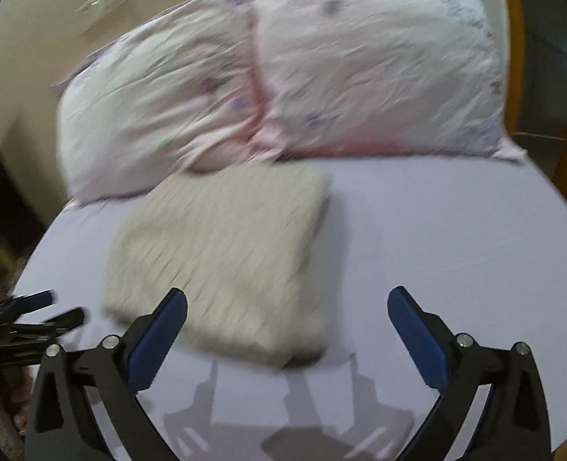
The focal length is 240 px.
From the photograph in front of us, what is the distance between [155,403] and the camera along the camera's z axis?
0.495 ft

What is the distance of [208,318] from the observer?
0.17 metres

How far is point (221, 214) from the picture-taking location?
0.758 ft

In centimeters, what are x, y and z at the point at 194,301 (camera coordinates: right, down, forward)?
(-7.2, 5.7, 18.0)

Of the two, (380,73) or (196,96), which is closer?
(380,73)

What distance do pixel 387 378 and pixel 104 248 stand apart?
1.330 feet

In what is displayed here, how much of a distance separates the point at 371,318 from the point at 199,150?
346mm

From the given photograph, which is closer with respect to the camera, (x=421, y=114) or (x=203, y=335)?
(x=203, y=335)

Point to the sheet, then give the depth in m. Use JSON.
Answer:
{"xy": [447, 250], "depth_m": 0.213}

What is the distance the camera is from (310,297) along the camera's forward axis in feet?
0.60

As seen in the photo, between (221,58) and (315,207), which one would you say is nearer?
(315,207)

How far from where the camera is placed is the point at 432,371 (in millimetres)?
62

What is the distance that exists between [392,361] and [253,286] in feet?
0.41

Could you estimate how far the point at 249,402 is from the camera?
0.502ft

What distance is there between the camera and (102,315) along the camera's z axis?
0.728 feet

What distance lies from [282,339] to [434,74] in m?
0.38

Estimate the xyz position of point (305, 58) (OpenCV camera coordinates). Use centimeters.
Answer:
(3.1, -25.0, 28.8)

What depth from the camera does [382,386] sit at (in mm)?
143
